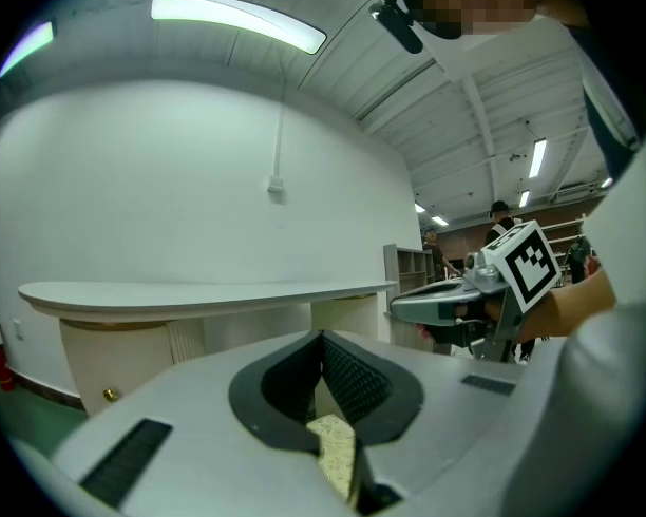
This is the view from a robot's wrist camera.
<question>Would you say the spot at x=304, y=235 is behind the spot at x=383, y=276, depth-wise, from the camera's view?
Options: No | Yes</question>
<answer>No</answer>
<question>Estimate how far from the lens the spot at x=327, y=149 is.
Options: 1.16 metres | 0.66 metres</question>
<answer>1.16 metres</answer>
<question>Work out how far the spot at x=460, y=246 is from the camera's viewpoint.
Options: 0.48 metres | 2.13 metres | 4.50 metres | 1.01 metres</question>
<answer>4.50 metres</answer>
<question>Compared with the spot at x=200, y=278, is the spot at x=365, y=111 closer to the camera?
Options: Yes | No</question>
<answer>No</answer>
